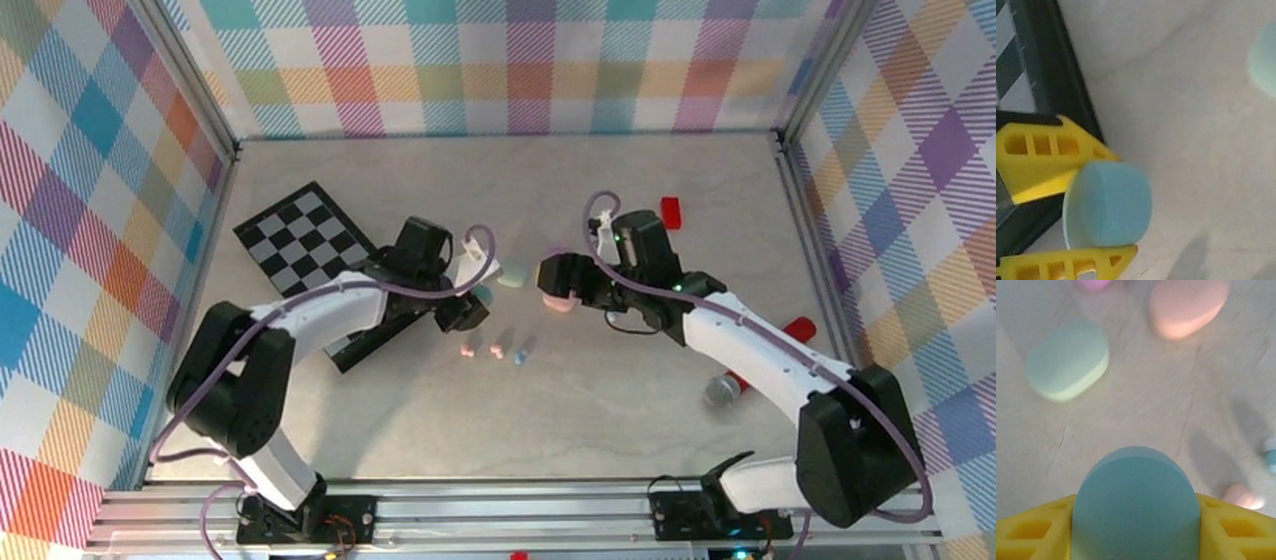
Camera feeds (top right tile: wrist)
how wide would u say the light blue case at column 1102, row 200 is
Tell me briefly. About 4.0 centimeters, judging by the image.
